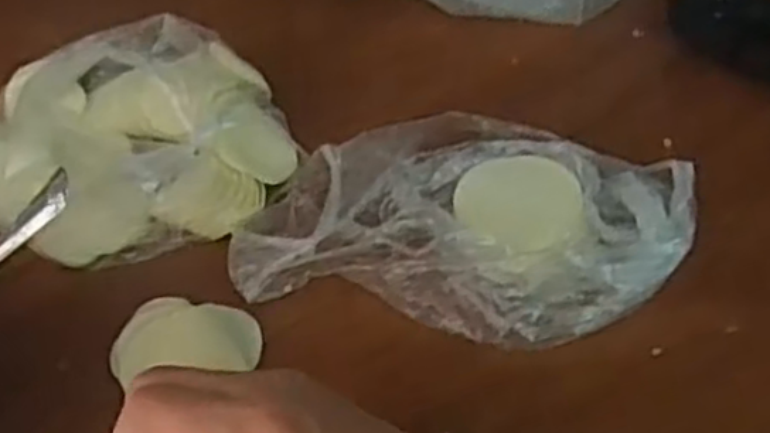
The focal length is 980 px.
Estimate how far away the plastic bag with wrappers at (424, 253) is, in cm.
46.2
